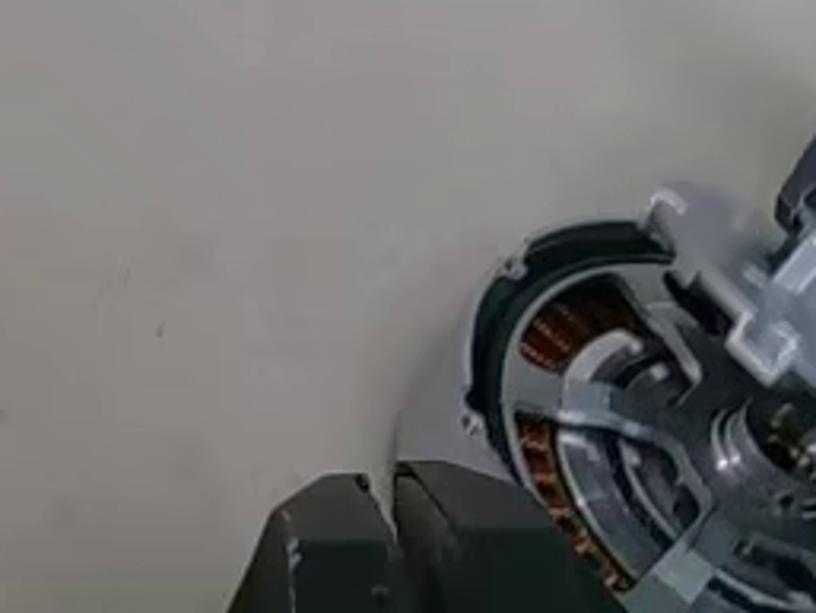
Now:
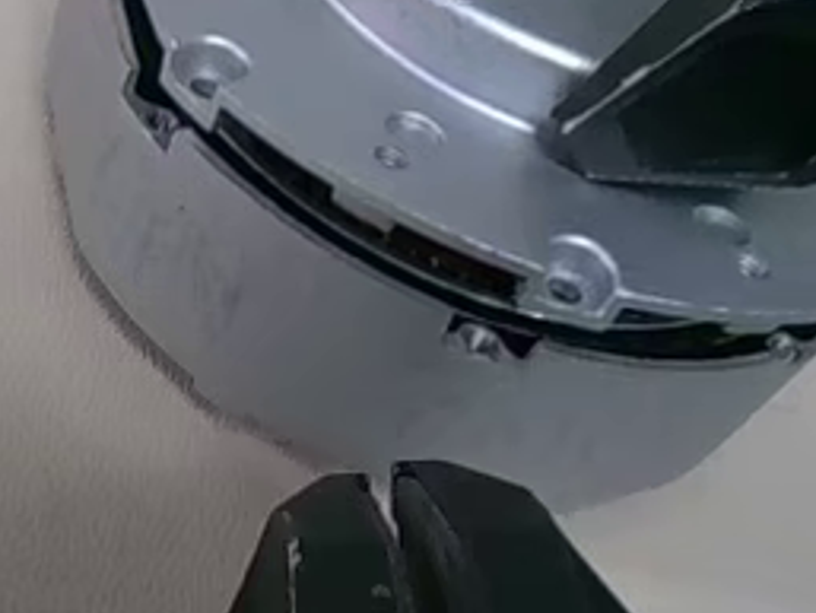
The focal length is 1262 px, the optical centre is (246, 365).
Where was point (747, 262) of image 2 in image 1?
moved
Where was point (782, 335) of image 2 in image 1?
moved
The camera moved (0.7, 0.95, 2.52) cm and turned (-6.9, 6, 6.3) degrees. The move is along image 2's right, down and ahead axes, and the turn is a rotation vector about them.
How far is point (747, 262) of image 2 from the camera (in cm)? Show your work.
Same point in image 1: it moved, so can't triangulate
Estimated depth ~ 11.5 cm
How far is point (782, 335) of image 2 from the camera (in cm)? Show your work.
Same point in image 1: it moved, so can't triangulate
Estimated depth ~ 11.5 cm
